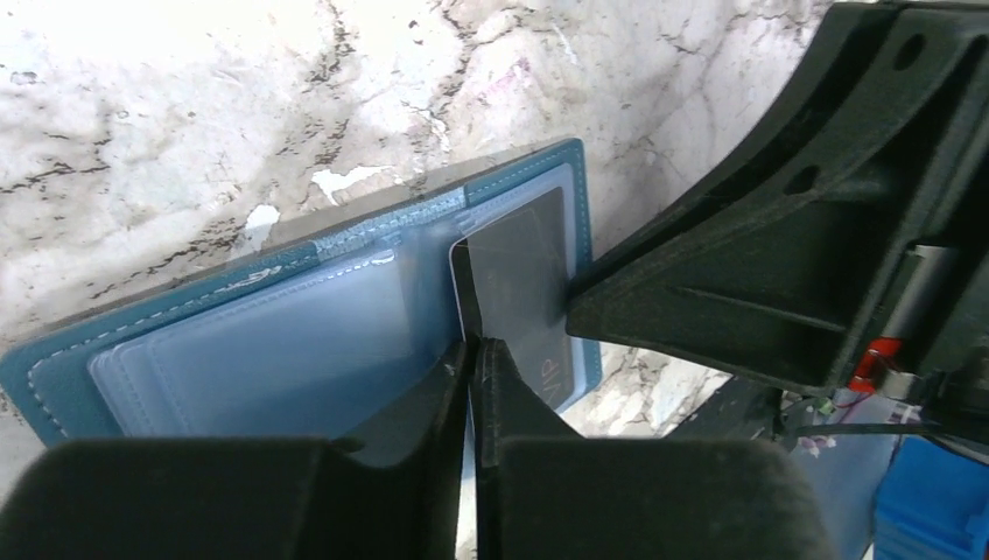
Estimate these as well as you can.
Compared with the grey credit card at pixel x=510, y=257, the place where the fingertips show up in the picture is lower.
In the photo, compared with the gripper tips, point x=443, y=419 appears lower.
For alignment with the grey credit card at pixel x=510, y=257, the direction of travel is right.
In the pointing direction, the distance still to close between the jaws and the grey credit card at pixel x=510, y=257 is 2.8 cm.
